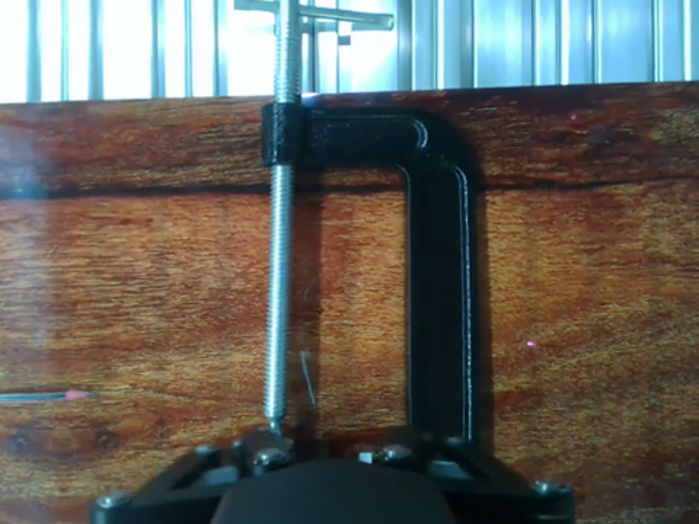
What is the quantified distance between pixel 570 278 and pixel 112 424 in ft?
1.005

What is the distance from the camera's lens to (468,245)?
0.414m

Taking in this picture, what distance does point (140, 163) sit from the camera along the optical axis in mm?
420

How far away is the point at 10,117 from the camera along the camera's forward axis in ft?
1.370

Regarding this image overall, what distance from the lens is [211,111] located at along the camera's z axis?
0.421 meters

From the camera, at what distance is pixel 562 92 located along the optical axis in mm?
421

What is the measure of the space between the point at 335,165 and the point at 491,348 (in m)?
0.154

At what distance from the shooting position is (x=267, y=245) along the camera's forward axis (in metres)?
0.423

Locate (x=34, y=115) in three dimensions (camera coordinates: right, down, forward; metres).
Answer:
(-0.200, -0.093, 0.418)

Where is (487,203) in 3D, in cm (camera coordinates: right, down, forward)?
(8.8, -3.8, 42.0)

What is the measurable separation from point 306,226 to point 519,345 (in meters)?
0.156

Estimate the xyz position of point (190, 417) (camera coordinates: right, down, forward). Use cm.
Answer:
(-10.2, 9.9, 42.3)

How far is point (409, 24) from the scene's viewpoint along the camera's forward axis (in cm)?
42.5

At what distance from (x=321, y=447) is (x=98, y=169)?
0.748 ft

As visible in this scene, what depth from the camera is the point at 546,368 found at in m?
0.422

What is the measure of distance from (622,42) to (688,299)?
0.556 feet

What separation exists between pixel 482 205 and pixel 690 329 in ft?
0.505

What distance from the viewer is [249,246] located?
0.423 m
